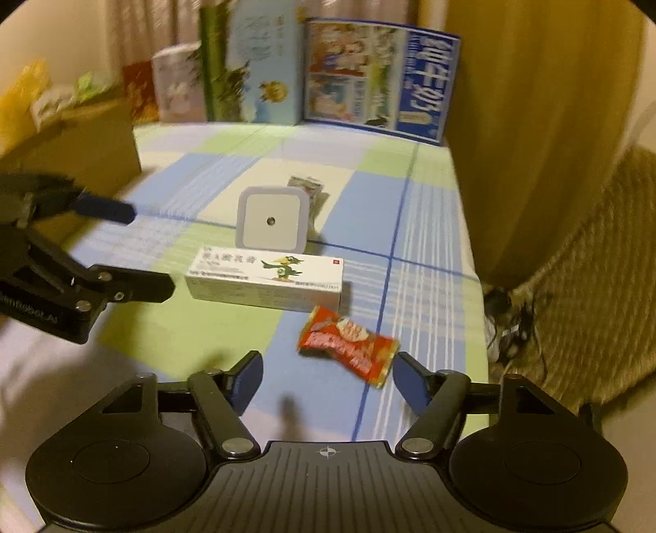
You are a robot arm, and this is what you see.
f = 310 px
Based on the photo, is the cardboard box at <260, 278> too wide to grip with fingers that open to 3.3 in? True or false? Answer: false
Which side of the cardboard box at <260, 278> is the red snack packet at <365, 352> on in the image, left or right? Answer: right
